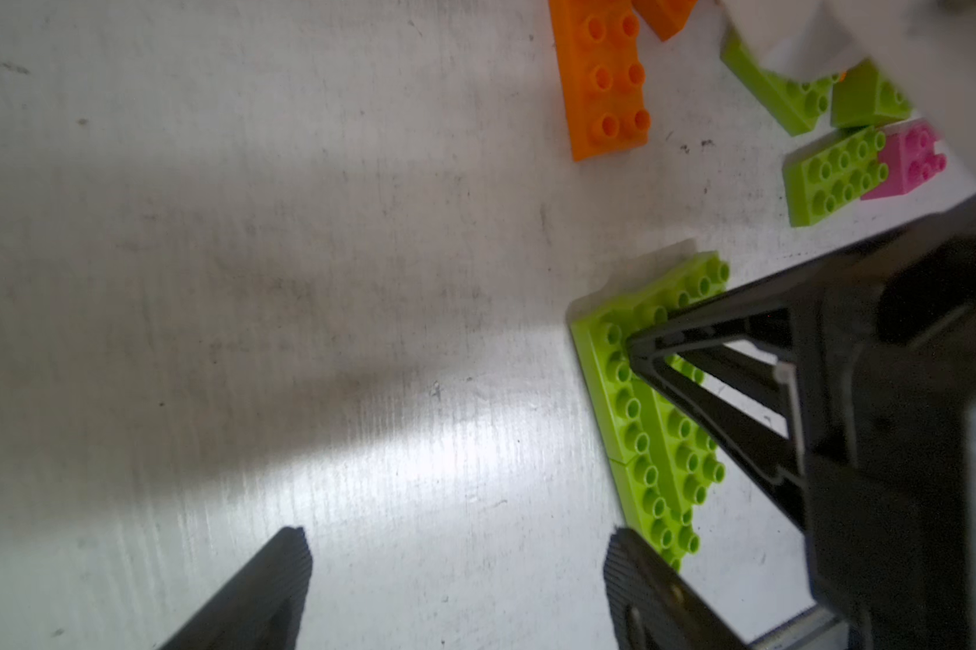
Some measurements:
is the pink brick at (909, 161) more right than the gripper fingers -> Yes
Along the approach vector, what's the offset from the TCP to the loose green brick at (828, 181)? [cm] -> Approximately 14.2cm
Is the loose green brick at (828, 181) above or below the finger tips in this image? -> Above
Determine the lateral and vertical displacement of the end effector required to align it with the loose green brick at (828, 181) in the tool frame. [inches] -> Right by 7.3in / up by 2.4in
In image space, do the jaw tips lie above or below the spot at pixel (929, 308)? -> Below
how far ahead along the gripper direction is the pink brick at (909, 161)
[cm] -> Approximately 16.2cm
